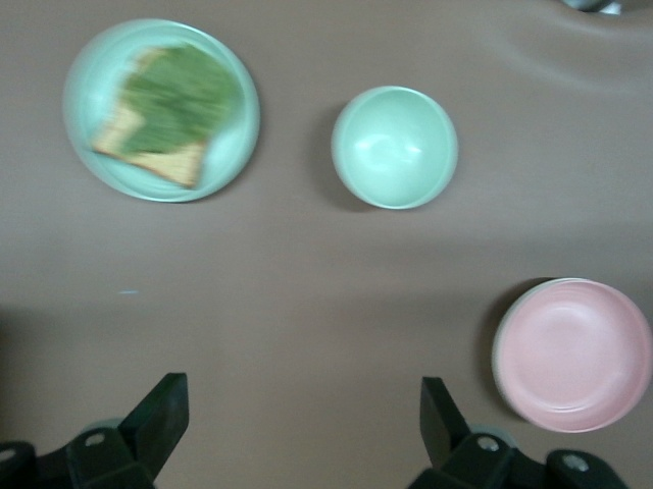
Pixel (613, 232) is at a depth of 53cm.
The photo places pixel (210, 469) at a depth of 50cm.
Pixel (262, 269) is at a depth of 49cm.
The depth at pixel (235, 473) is 50cm.
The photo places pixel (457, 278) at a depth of 51cm.
